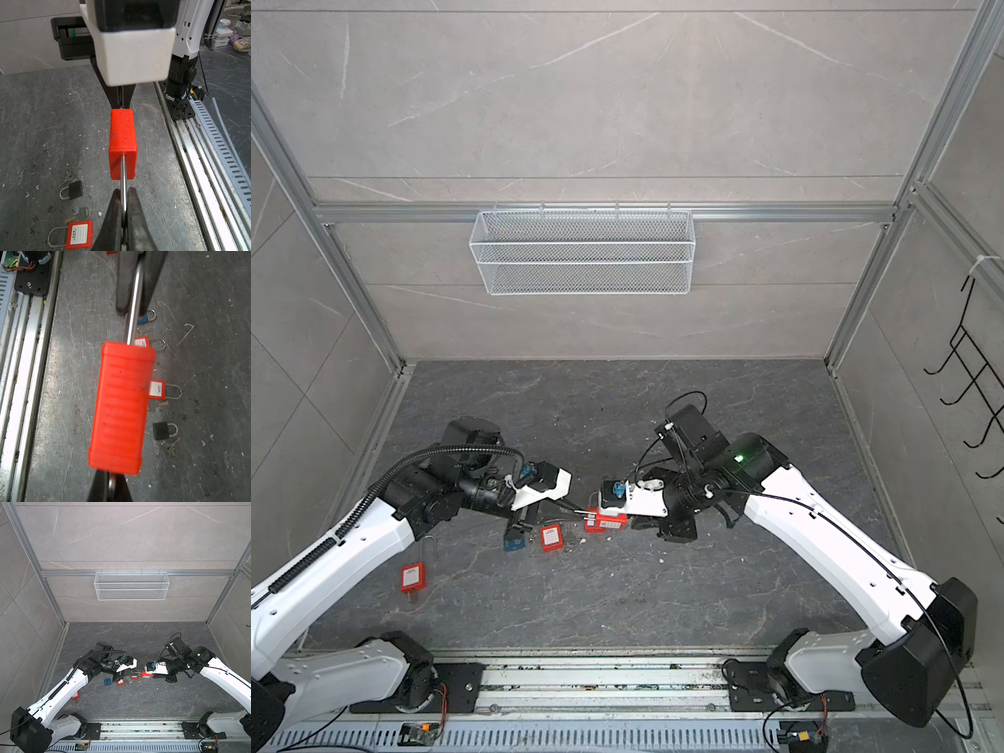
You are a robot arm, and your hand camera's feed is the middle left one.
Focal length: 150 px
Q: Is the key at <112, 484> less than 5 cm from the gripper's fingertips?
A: yes
